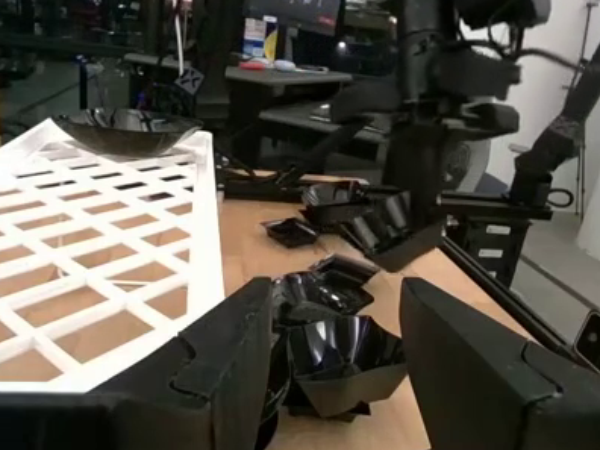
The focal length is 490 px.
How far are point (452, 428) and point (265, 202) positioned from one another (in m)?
0.704

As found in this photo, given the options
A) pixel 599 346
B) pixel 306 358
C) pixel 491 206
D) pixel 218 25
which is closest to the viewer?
pixel 306 358

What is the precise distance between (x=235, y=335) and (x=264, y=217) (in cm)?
63.5

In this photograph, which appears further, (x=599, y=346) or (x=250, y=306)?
(x=599, y=346)

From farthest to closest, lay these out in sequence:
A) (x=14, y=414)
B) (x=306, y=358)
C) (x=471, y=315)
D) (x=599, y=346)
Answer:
1. (x=599, y=346)
2. (x=306, y=358)
3. (x=471, y=315)
4. (x=14, y=414)

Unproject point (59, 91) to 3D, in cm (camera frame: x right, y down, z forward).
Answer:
(-173.4, -96.3, 347.2)

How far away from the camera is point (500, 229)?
862mm

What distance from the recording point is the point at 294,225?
2.150ft

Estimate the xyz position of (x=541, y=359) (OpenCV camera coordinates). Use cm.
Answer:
(3.4, 1.9, 6.9)

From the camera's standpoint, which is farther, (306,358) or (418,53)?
(418,53)

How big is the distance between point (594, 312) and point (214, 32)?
542 millimetres

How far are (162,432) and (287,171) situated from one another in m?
0.759

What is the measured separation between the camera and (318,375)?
0.307 m

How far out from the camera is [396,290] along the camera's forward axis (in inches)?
21.23

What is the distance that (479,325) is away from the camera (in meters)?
0.081

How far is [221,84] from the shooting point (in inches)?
26.68

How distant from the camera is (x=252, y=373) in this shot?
80mm

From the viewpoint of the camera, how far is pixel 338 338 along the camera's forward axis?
1.102 feet

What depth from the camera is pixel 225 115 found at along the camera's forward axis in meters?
0.696

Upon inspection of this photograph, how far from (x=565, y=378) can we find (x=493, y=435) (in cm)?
1.3

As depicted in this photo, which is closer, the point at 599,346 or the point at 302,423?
the point at 302,423

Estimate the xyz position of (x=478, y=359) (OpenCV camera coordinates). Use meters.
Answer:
(0.025, 0.019, 0.070)

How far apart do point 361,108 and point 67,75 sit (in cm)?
364.2
